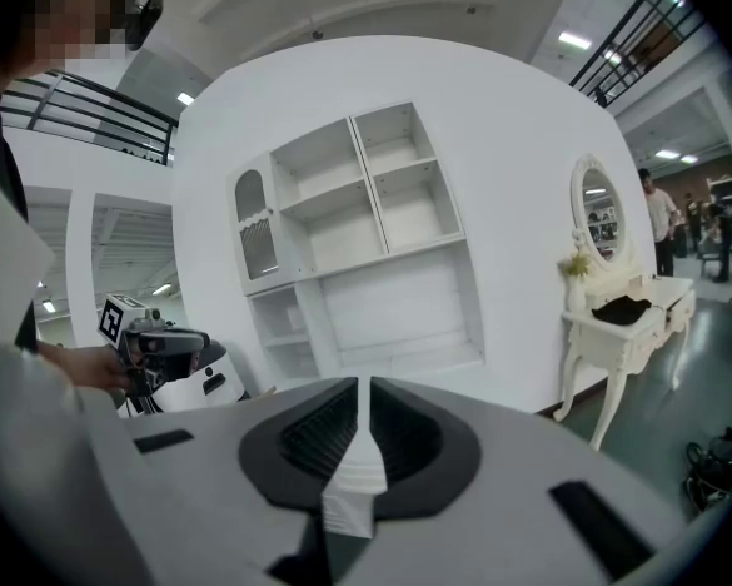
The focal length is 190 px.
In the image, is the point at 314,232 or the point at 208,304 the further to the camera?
the point at 208,304

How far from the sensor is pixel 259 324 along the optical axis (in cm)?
84.0

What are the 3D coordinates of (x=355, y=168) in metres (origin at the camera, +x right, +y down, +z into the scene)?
(-0.051, -0.649, 0.872)

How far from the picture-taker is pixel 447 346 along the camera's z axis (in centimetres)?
90.0

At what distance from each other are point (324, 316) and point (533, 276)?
1.114 meters

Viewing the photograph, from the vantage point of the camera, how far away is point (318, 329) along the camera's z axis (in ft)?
2.840

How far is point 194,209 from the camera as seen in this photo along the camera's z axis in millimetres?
1101

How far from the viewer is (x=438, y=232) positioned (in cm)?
85.3

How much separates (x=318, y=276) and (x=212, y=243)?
997 mm

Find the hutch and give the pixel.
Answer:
[366,257]

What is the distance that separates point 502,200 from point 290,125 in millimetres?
1274

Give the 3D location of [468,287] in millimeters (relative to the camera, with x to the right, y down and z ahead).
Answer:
(423, -21, 724)

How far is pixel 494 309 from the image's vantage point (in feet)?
2.798

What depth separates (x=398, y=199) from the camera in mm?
863

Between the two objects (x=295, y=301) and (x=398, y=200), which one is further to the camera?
(x=295, y=301)

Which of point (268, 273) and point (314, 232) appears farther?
point (314, 232)

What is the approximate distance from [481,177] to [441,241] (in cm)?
51.1

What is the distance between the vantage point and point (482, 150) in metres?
0.735
